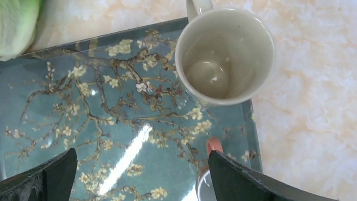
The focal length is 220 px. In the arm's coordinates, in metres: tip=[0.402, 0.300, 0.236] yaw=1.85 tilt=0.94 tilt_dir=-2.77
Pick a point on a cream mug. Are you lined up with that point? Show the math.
Cream mug: at (224, 51)
Where the gripper would land if lowered straight down: (161, 146)
Offset right in the image: about 0.087 m
Offset up in the image: about 0.125 m
Image right, in the arm's axes = (cos(yaw), sin(yaw)) = (cos(1.85), sin(1.85)) = (-0.276, 0.961)
Image up, in the arm's axes = (-sin(yaw), cos(yaw)) = (-0.961, -0.276)
Move = offset right * image right + offset up * image up = 0.087 * (-0.276, 0.961) + 0.125 * (-0.961, -0.276) = (-0.144, 0.049) m
New position = tip + move = (0.402, 0.300) + (-0.144, 0.049) = (0.258, 0.349) m
Length of the move = sqrt((-0.144)^2 + 0.049^2) = 0.152 m
Lined up (within 0.02 m)? 0.152 >= 0.02, so no
